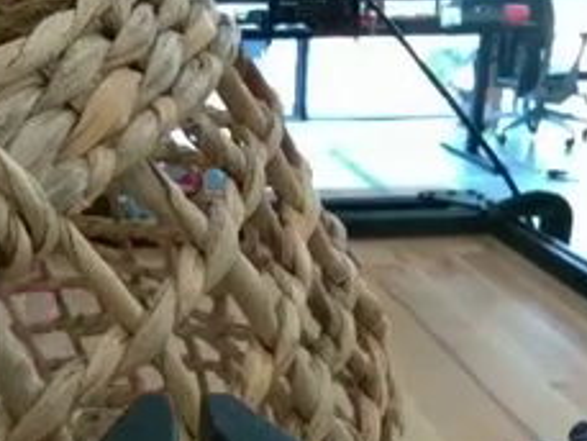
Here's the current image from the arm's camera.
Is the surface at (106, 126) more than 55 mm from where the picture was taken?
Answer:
yes
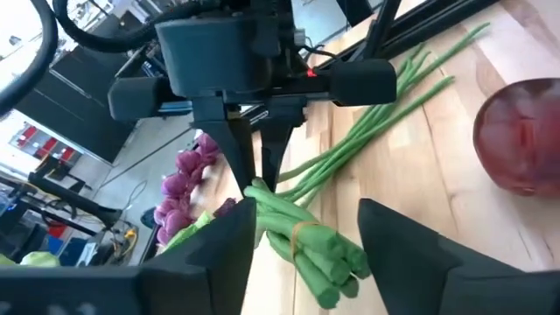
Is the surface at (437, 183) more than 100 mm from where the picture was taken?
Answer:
yes
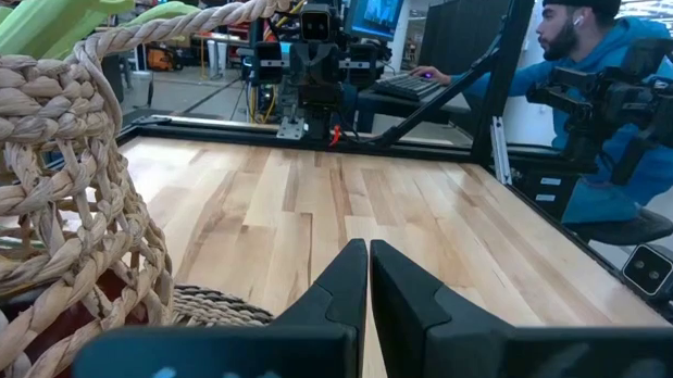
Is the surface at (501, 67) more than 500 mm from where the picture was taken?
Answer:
yes
